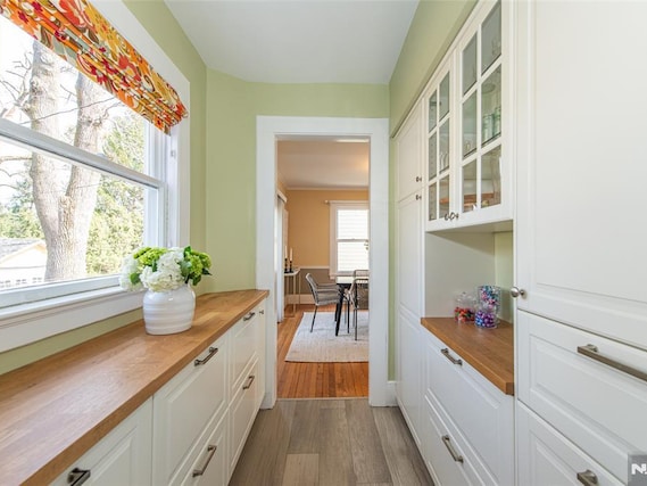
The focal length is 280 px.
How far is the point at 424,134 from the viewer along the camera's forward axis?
157cm

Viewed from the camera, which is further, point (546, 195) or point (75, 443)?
point (546, 195)

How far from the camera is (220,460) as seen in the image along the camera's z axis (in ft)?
4.31

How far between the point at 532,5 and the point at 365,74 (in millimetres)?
1624

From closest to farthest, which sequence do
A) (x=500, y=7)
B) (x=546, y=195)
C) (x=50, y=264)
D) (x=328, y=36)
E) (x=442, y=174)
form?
(x=546, y=195), (x=500, y=7), (x=50, y=264), (x=442, y=174), (x=328, y=36)

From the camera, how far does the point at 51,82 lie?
3.47 ft

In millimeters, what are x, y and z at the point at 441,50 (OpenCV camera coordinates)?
(561, -904, 1273)

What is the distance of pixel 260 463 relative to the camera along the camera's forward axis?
1.65 meters

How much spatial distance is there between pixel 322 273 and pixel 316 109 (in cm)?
434

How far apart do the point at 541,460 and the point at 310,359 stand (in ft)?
8.72

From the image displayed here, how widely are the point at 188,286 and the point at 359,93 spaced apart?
6.48 feet

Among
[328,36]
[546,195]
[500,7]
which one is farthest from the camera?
[328,36]

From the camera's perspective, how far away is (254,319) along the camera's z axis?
190 cm

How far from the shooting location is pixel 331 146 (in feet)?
12.1

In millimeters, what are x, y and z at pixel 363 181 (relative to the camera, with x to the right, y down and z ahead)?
(818, -1227, 5488)

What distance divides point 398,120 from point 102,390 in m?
2.12

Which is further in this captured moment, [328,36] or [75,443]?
[328,36]

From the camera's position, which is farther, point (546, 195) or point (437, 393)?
point (437, 393)

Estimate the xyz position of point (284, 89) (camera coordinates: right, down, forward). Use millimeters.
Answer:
(-308, -1263, 2294)

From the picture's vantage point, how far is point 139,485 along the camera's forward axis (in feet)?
2.52

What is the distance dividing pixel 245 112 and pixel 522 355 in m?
2.39

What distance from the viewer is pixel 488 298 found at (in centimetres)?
135

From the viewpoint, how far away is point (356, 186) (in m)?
5.96
